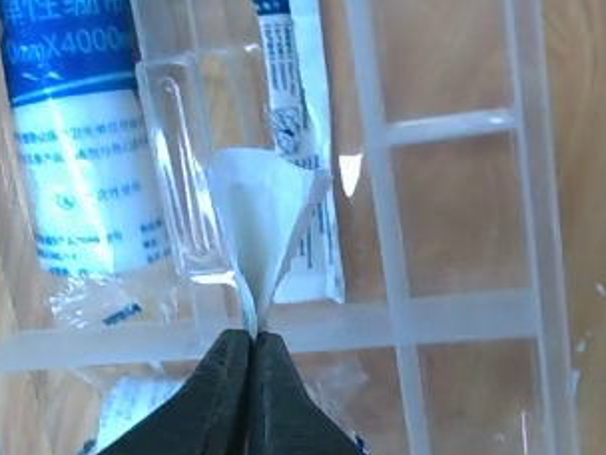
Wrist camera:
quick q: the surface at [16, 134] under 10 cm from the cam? No
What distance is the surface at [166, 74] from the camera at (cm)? 19.8 cm
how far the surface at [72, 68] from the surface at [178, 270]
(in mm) 64 mm
